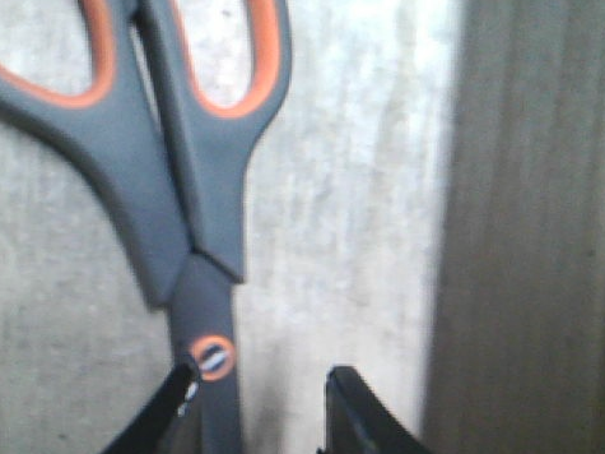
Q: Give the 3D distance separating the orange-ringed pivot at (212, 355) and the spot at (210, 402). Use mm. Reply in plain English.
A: Going straight from the orange-ringed pivot at (212, 355) to the spot at (210, 402) covers 11 mm.
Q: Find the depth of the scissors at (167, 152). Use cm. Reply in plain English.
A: The z-distance from the camera to the scissors at (167, 152) is 14.0 cm.
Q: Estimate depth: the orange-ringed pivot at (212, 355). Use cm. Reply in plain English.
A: The orange-ringed pivot at (212, 355) lies at roughly 14.6 cm from the camera.
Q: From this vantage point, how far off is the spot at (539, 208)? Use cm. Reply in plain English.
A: In this image, the depth of the spot at (539, 208) is roughly 20.0 cm.
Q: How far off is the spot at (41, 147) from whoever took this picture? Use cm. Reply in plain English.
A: Along the camera's viewing axis, the spot at (41, 147) is 13.3 cm out.
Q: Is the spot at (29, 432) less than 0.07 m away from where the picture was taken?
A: No
